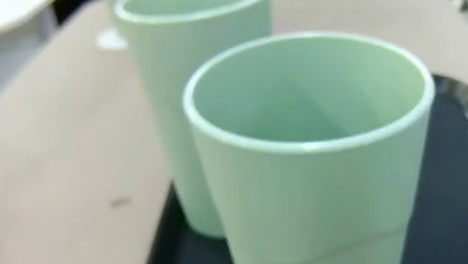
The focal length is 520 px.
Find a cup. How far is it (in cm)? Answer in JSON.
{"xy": [310, 123], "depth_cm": 23.1}
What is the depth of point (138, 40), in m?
0.254
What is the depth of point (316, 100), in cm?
22.4
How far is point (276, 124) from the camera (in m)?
0.228
